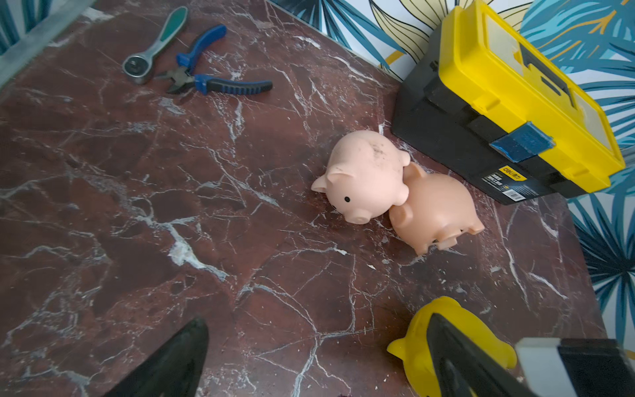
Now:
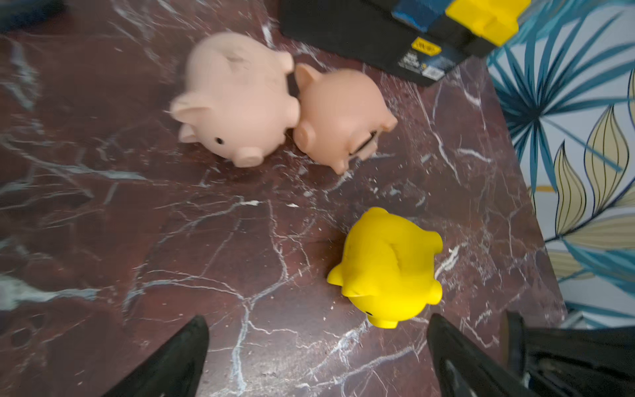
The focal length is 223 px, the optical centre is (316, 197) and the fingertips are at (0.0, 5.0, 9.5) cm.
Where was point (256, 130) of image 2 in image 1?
[375, 200]
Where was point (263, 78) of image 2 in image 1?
[391, 167]
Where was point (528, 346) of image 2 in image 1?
out of view
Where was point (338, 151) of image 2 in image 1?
[427, 236]
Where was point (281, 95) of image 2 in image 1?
[399, 182]
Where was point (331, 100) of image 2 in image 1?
[432, 195]
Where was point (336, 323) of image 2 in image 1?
out of view
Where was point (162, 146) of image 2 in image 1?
[295, 187]
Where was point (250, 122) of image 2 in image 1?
[373, 194]
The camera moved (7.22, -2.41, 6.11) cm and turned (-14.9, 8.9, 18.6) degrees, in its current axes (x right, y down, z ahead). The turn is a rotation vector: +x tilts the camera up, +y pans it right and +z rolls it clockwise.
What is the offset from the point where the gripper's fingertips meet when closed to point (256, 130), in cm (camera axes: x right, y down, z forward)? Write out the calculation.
Same point in image 1: (375, 200)
Lens distortion: small
Without the rotation = (375, 200) rotated by (14.9, -8.9, -18.6) degrees = (330, 129)
Disparity in x = 330 − 256 = 74 px
Pixels from centre = 330 − 316 = 14 px
Depth = (focal length × move right − pixels from centre × move ahead) / disparity = (223 × 7.22 − 14 × 6.11) / 74 = (1610.06 − 85.54) / 74 = 1524.52 / 74 = 20.6 cm
Right of the camera ≈ -5.5 cm
Down from the camera ≈ -5.8 cm
Offset = (right, down, depth) − fingertips = (-5.5, -5.8, 20.6) − (0.0, 5.0, 9.5) = (-5.5, -10.8, 11.1) cm
Would closing now pinch that exact spot? no
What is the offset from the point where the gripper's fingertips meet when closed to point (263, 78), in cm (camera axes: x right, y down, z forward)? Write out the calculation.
Same point in image 1: (391, 167)
Lens distortion: small
Without the rotation = (391, 167) rotated by (14.9, -8.9, -18.6) degrees = (336, 89)
Disparity in x = 336 − 263 = 73 px
Pixels from centre = 336 − 316 = 20 px
Depth = (focal length × move right − pixels from centre × move ahead) / disparity = (223 × 7.22 − 20 × 6.11) / 73 = (1610.06 − 122.2) / 73 = 1487.86 / 73 = 20.4 cm
Right of the camera ≈ -4.9 cm
Down from the camera ≈ -10.2 cm
Offset = (right, down, depth) − fingertips = (-4.9, -10.2, 20.4) − (0.0, 5.0, 9.5) = (-4.9, -15.2, 10.9) cm
Would closing now pinch that exact spot? no
